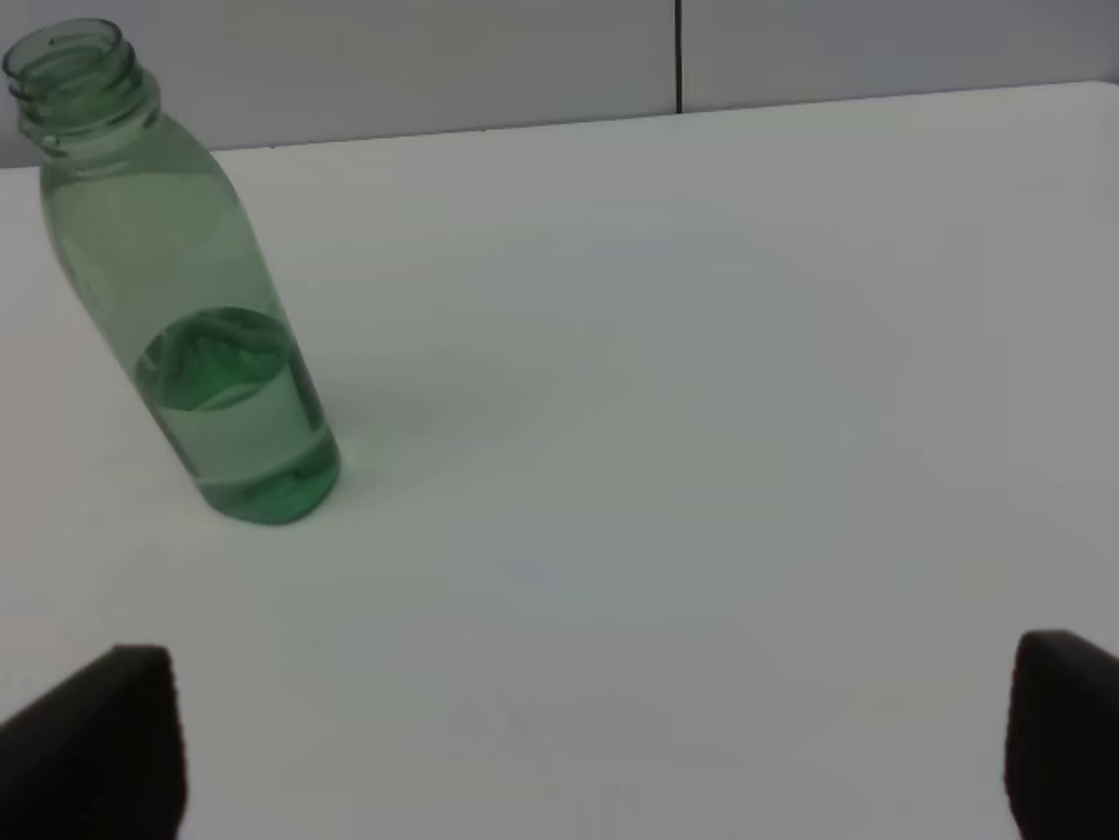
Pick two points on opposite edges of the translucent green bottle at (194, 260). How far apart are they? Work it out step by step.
Real size ~ 6.3 cm
Opposite edges: (90, 313), (252, 231)
Size in pixels = sqrt((252 - 90)**2 + (313 - 231)**2) = 182 px
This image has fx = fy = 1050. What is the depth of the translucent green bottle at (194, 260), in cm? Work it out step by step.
Distance from the camera = focal length * real size / size in pixels = 1050 * 6.3 / 182 = 36.3 cm
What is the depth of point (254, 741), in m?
0.398
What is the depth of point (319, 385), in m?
0.528
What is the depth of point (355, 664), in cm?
41.7
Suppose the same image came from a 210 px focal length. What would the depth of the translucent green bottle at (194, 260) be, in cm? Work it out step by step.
Distance from the camera = focal length * real size / size in pixels = 210 * 6.3 / 182 = 7.3 cm
